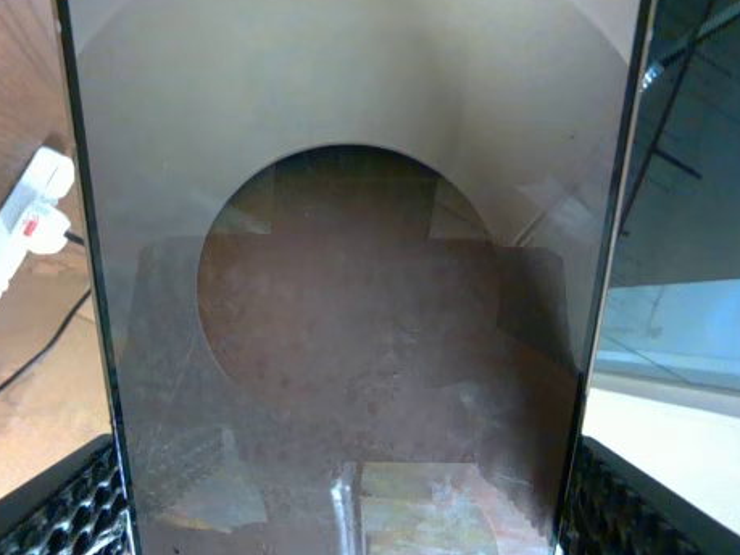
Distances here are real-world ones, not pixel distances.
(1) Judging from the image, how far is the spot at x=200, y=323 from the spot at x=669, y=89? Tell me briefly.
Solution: About 100.6 inches, straight-line.
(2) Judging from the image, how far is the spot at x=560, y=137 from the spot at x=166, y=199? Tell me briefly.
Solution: About 2.4 inches, straight-line.
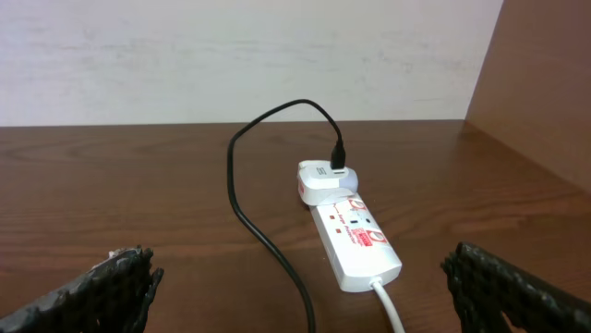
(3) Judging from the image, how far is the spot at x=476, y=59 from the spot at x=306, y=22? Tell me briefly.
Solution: About 15.5 inches, straight-line.
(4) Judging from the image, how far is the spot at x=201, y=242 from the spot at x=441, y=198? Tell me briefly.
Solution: About 13.1 inches, straight-line.
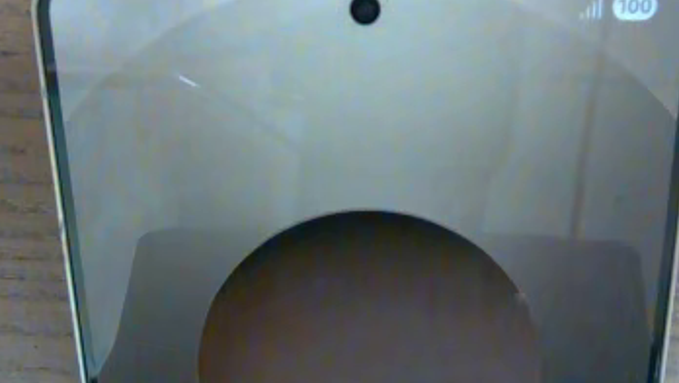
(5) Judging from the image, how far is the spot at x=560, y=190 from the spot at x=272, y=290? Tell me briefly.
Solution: About 1.6 inches, straight-line.
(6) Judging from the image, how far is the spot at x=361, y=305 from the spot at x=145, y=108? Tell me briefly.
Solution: About 1.5 inches, straight-line.
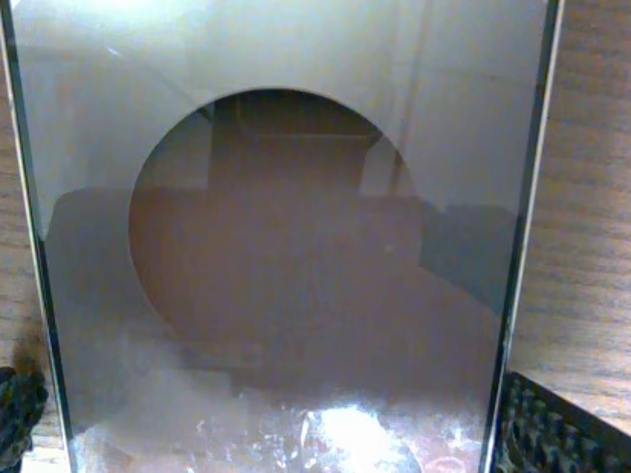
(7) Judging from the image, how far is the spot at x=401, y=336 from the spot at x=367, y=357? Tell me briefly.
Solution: About 0.3 inches, straight-line.
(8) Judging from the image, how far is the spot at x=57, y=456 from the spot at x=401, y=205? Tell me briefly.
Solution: About 3.4 inches, straight-line.
